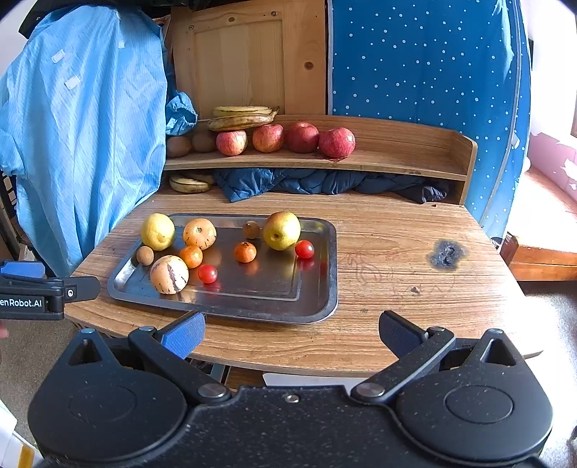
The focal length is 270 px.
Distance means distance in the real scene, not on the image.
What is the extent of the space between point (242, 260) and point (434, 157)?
470mm

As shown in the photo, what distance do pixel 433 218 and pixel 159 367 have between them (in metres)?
0.490

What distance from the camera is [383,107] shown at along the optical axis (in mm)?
500

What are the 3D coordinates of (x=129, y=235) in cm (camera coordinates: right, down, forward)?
(-29.2, -2.2, 42.3)

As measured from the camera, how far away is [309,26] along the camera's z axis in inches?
16.17

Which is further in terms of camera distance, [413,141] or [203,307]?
[413,141]

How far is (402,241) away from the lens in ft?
1.282

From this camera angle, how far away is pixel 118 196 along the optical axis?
1.510ft

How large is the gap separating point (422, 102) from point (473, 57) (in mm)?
172

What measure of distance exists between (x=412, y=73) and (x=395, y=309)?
47.5cm

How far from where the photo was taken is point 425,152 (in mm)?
530

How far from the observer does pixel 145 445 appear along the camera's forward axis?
34mm

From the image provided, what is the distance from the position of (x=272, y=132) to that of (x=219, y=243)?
252mm

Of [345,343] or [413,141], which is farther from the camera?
[413,141]

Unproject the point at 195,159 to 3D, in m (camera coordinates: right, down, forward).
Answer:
(-0.205, -0.189, 0.527)

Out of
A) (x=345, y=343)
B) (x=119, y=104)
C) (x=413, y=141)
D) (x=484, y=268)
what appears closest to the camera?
(x=345, y=343)

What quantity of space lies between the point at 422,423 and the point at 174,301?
29.5 cm

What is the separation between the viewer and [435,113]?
0.484 meters

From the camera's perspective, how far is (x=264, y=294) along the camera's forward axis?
31.4 centimetres

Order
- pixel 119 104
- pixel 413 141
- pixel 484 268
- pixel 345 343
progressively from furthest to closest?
pixel 413 141
pixel 119 104
pixel 484 268
pixel 345 343

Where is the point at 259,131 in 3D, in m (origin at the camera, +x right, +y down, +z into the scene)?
(-0.065, -0.232, 0.499)

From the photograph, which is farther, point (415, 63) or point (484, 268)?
point (415, 63)

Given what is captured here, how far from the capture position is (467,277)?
31.9cm
